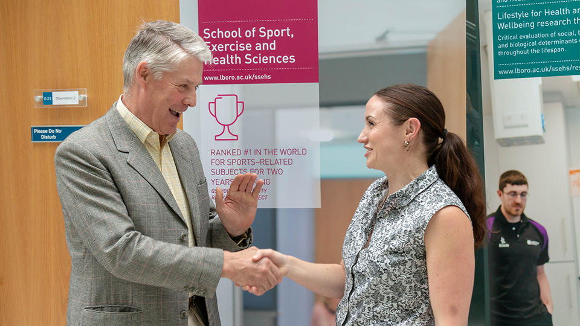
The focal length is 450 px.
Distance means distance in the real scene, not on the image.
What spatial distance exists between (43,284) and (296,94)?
1.97 metres

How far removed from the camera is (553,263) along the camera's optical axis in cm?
242

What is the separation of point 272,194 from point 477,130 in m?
1.21

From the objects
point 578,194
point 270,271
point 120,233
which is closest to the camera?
point 120,233

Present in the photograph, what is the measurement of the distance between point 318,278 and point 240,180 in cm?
54

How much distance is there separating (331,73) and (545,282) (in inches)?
64.8

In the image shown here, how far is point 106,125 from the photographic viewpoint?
161 cm

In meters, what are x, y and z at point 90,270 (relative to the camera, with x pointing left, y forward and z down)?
(0.69, 1.54, 0.37)

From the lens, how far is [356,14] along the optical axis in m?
2.55

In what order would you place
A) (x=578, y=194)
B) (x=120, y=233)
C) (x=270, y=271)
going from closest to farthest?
(x=120, y=233)
(x=270, y=271)
(x=578, y=194)

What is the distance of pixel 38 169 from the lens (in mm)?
2771

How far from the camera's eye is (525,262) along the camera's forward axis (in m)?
2.45

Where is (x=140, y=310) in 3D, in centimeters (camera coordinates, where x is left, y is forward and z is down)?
(52, 156, 52)

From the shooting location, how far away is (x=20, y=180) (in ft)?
9.14

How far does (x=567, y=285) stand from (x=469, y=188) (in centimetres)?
131

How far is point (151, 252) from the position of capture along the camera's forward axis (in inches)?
56.9

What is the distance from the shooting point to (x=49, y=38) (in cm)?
272

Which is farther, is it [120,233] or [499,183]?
[499,183]

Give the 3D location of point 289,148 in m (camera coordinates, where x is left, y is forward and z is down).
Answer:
(0.00, 2.59, -0.09)

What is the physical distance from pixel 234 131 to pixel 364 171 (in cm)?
79

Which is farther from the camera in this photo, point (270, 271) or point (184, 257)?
point (270, 271)

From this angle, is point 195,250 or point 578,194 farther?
point 578,194

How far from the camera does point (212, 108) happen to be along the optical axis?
2.62 meters
